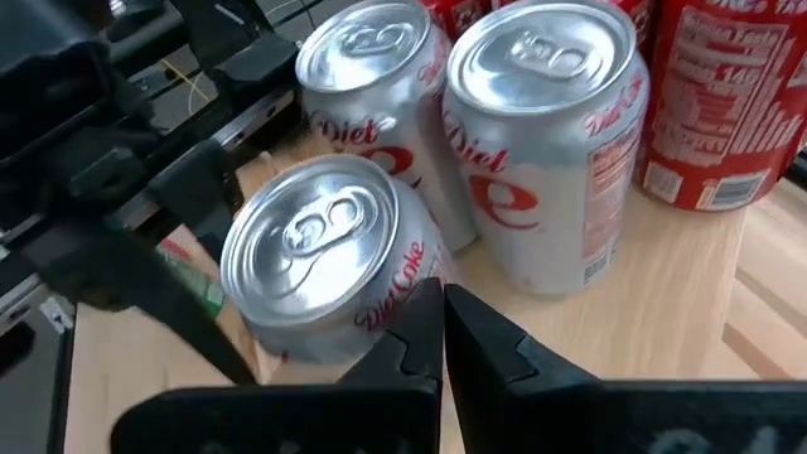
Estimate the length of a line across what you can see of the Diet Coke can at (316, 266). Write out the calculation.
Real size ~ 6.0 cm
Opposite edges: (247, 322), (413, 190)
Size in pixels = sqrt((413 - 247)**2 + (322 - 190)**2) = 212 px
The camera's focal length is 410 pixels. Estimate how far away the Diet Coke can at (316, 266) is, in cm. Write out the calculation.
Depth = focal length * real size / size in pixels = 410 * 6.0 / 212 = 11.6 cm
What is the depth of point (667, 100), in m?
0.17
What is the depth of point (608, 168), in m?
0.14
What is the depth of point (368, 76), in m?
0.14
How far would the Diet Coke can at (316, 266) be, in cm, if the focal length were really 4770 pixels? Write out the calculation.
Depth = focal length * real size / size in pixels = 4770 * 6.0 / 212 = 135.0 cm
